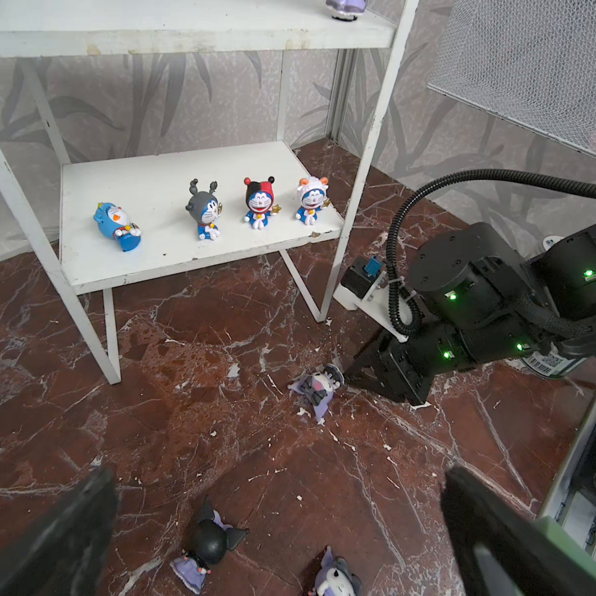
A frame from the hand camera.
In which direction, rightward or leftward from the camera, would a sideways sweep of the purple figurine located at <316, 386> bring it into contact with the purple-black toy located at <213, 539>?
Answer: leftward
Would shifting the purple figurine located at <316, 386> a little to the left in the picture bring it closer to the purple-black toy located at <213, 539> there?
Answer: yes
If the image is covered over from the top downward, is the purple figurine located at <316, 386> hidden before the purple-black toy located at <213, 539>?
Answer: yes
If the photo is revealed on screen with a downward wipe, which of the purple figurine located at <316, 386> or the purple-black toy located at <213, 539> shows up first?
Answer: the purple figurine
